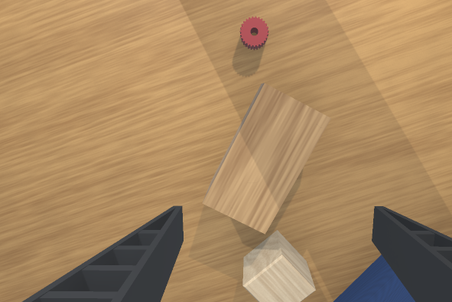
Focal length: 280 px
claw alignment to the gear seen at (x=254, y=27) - left: 1 cm; up: 9 cm
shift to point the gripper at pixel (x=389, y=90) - right: 10 cm; up: 4 cm
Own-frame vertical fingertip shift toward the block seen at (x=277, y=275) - down
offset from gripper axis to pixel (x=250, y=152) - left: 1 cm; up: 0 cm
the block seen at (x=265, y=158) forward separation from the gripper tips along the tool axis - 9 cm
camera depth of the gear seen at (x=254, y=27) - 21 cm
